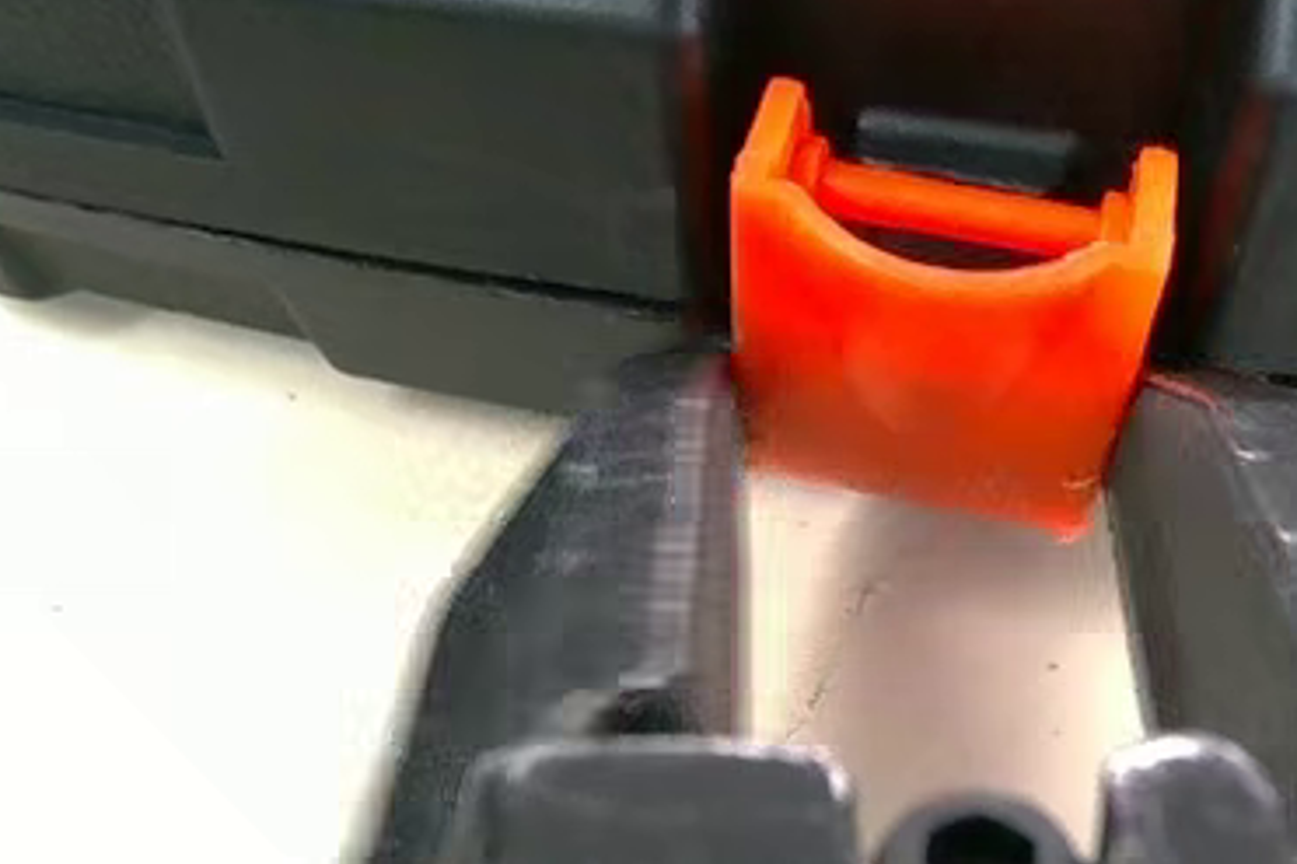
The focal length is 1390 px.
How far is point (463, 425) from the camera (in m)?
0.143
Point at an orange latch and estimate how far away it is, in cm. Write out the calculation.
Position in the image: (945, 337)
Endpoints: (732, 272), (1148, 348)
Size in the image = sqrt((1148 - 732)**2 + (348 - 272)**2) = 423 px
Real size ~ 2.8 cm
Depth = focal length * real size / size in the image = 1390 * 2.8 / 423 = 9.2 cm
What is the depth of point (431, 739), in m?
0.065
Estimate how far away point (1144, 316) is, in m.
0.090
